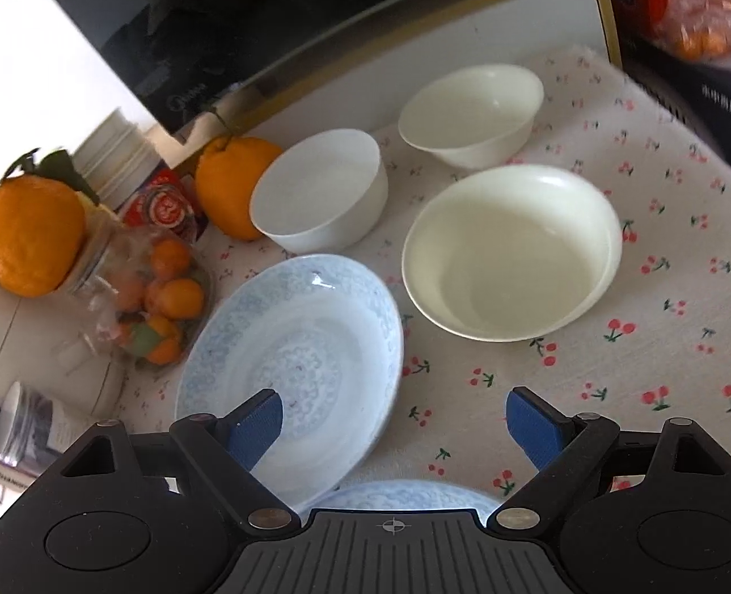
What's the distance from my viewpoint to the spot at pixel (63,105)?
35.2 cm

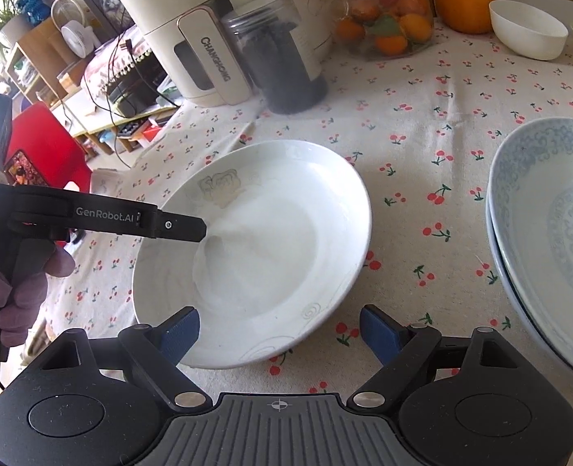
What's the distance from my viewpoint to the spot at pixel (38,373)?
5.0 cm

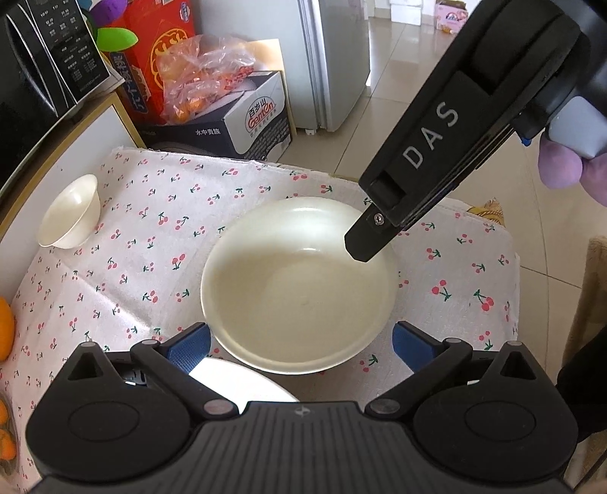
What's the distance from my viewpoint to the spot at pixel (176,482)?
3.5 cm

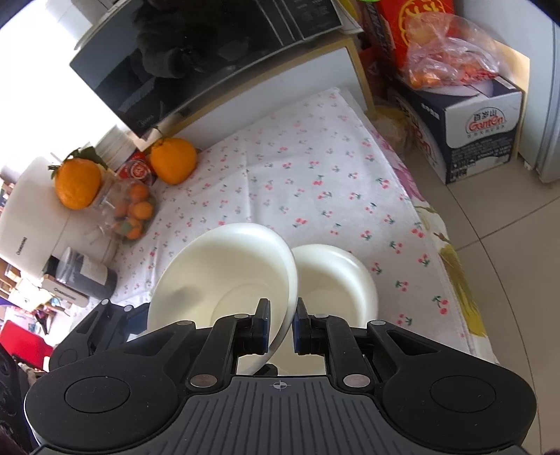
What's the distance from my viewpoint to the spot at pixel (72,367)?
4.9 cm

